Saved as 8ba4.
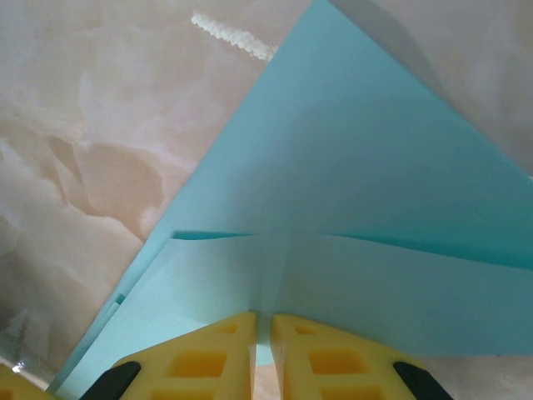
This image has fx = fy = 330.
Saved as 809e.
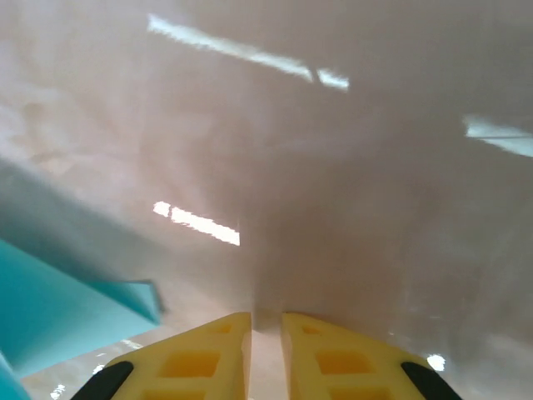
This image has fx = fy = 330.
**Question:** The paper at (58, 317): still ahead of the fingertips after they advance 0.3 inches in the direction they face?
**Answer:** yes

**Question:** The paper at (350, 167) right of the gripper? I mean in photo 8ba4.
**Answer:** yes

